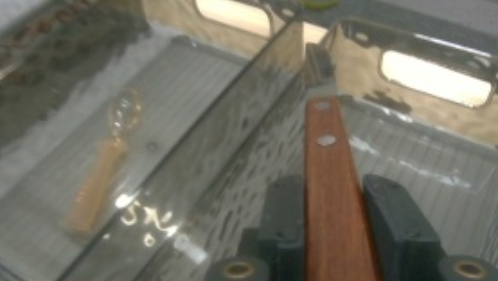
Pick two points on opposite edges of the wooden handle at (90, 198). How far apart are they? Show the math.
Actual size ≈ 7.7 cm
Endpoints: (76, 233), (114, 140)
Size in the image = √((114 − 76)² + (233 − 140)²) = 100 px
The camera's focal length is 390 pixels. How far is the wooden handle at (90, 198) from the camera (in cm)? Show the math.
Depth = focal length × actual size ÷ size in the image = 390 × 7.7 ÷ 100 = 30.0 cm
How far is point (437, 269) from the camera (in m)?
0.070
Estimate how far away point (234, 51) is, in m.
0.377
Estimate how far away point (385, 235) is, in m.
0.079
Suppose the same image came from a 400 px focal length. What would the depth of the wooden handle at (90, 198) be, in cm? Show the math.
Depth = focal length × actual size ÷ size in the image = 400 × 7.7 ÷ 100 = 30.8 cm
